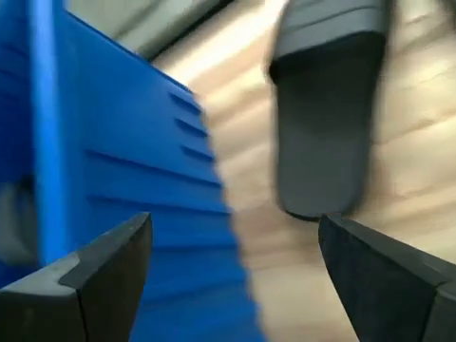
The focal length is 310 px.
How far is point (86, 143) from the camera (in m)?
0.194
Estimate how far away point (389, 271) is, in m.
0.070
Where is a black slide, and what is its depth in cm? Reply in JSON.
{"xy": [332, 36], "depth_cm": 23.3}
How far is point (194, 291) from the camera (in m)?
0.225
